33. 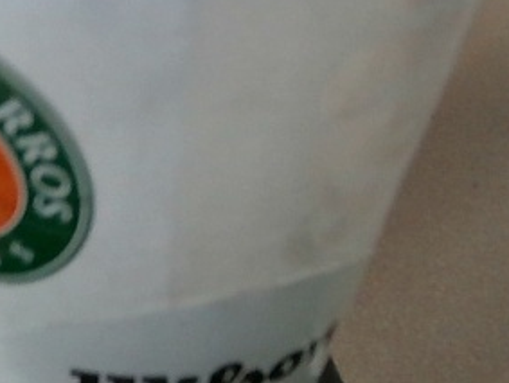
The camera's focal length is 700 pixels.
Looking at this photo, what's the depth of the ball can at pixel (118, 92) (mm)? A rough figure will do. 60
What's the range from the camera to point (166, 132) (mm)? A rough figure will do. 64
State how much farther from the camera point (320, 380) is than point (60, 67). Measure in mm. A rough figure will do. 78
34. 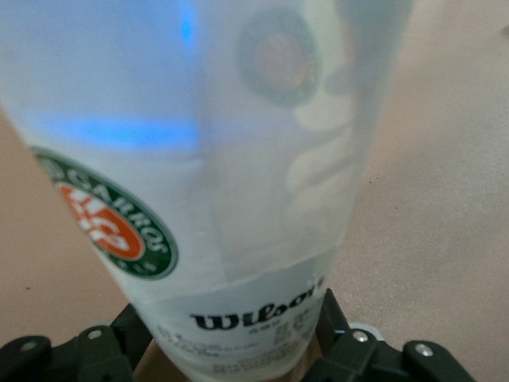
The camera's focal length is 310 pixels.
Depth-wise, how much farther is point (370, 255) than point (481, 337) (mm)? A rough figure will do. 34
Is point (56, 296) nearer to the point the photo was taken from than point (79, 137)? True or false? False.
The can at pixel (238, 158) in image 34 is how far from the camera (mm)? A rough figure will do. 70
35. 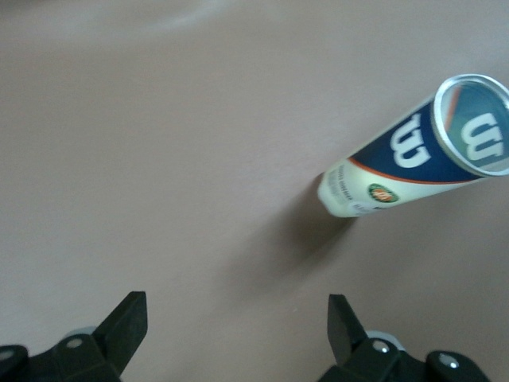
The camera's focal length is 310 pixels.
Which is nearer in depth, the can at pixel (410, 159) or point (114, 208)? can at pixel (410, 159)
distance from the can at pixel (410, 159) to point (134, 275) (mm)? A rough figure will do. 293
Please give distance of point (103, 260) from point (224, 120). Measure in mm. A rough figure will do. 218
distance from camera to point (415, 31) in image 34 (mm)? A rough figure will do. 445
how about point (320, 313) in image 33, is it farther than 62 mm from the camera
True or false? True.
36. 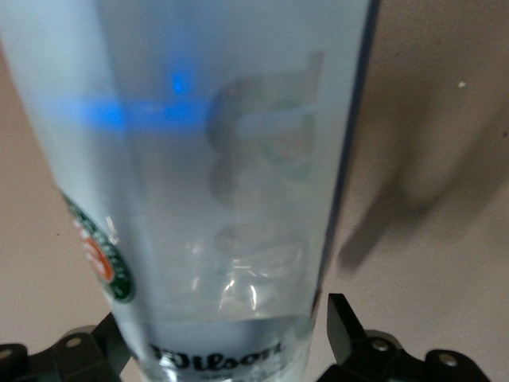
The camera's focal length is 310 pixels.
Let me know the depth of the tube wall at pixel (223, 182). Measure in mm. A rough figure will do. 111
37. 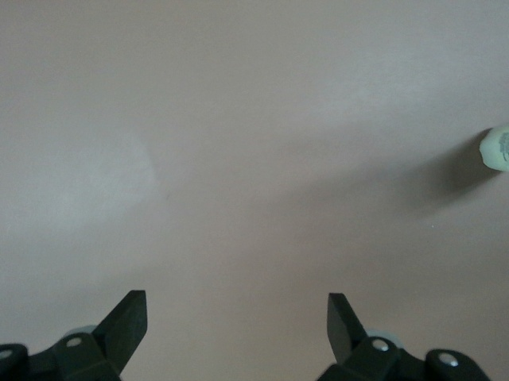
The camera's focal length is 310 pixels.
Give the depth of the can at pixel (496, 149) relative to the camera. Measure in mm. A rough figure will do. 447
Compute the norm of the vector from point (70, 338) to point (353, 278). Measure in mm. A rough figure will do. 453
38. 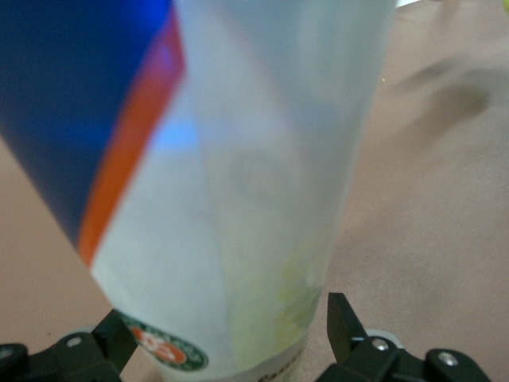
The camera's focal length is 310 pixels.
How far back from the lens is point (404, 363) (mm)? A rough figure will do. 101
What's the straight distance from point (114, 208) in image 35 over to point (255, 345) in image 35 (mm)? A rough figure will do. 219
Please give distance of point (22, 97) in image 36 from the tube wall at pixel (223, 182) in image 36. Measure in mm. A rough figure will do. 89
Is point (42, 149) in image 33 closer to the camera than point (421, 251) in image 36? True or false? True.
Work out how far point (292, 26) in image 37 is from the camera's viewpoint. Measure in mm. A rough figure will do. 441
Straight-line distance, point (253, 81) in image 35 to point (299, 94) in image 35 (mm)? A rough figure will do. 65
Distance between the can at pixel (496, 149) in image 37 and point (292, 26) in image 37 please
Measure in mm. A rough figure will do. 349
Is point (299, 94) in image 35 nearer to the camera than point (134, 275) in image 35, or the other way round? point (134, 275) in image 35
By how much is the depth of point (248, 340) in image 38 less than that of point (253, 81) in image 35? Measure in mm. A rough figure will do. 337
